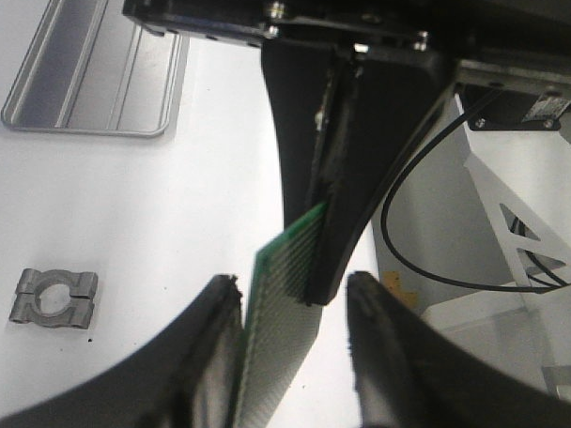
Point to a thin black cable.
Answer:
[392,247]

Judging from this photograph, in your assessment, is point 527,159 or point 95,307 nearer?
point 95,307

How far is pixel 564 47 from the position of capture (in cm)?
11.5

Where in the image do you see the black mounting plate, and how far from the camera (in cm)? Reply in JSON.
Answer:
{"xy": [270, 14], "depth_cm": 12.7}

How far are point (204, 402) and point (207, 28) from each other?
104 millimetres

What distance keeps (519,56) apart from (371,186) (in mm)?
49

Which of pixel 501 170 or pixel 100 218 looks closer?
pixel 100 218

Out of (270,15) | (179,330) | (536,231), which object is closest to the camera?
(179,330)

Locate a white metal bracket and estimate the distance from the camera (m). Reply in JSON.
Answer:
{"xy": [515, 210], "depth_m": 0.446}

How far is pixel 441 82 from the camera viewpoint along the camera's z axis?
0.364ft

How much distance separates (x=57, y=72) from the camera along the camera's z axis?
0.454 m

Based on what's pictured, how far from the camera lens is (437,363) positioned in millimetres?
90

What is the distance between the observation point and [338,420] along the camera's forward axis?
0.319 metres

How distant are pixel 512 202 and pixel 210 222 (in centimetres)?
28.7

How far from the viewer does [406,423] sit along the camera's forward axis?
0.094 metres

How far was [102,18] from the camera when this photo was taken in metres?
0.500

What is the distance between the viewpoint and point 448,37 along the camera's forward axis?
113 mm

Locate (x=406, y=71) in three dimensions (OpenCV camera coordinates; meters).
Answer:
(0.030, -0.035, 0.113)

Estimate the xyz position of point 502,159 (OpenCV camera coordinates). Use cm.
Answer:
(21.3, -5.4, 45.1)

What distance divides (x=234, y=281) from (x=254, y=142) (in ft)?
1.075
